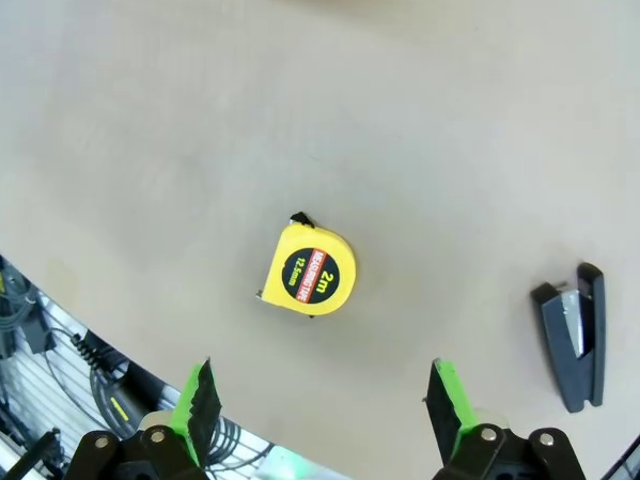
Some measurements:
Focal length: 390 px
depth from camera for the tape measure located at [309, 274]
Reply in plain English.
About 10.1 inches.

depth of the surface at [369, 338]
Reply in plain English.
Estimated at 11.2 inches.

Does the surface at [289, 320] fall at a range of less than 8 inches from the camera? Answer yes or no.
no

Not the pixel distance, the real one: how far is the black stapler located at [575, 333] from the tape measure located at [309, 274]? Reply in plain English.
About 8.0 inches, straight-line.

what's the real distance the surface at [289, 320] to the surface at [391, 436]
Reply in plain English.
Best guess: 5.4 inches.

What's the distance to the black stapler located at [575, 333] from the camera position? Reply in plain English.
About 9.4 inches from the camera.

